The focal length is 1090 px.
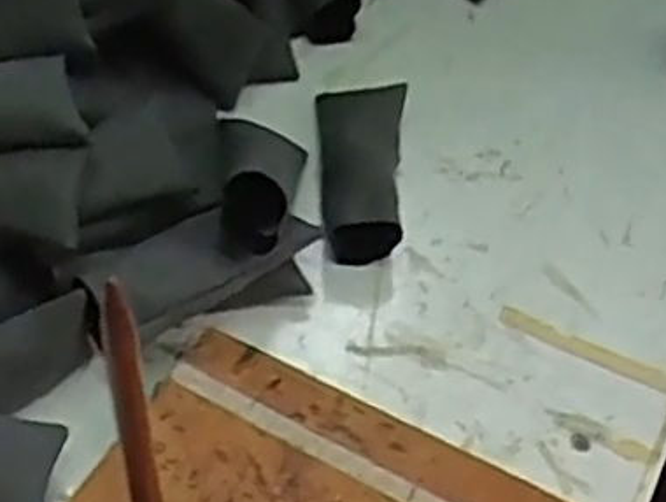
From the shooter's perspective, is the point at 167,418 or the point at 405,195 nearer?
the point at 167,418

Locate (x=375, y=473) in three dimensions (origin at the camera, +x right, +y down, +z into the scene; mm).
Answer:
(16, 81, 397)

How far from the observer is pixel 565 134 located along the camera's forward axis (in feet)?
1.719

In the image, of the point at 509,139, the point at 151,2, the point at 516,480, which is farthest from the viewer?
the point at 509,139

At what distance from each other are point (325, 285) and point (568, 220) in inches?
4.53

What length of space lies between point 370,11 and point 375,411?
0.821 feet

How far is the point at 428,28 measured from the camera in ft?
1.906

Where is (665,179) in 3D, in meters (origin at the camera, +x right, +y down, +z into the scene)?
(0.154, -0.033, 0.519)

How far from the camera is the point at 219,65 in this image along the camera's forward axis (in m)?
0.519

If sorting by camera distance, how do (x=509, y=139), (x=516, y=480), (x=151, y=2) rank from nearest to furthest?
(x=516, y=480) → (x=151, y=2) → (x=509, y=139)

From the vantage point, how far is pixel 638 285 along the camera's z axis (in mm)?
483

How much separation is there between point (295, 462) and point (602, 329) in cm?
15.0

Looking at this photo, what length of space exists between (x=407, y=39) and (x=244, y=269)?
0.199 m

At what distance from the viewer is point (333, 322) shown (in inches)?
18.05

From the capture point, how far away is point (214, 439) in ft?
1.312

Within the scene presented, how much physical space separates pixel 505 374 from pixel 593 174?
119 mm

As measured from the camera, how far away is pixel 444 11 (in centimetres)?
59.3

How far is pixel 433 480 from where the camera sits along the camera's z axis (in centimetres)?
39.8

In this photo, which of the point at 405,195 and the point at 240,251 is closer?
the point at 240,251

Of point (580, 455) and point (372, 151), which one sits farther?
point (372, 151)

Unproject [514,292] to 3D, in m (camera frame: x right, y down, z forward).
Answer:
(0.078, 0.018, 0.476)

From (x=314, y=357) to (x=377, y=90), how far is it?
151mm

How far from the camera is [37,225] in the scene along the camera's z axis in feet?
1.353
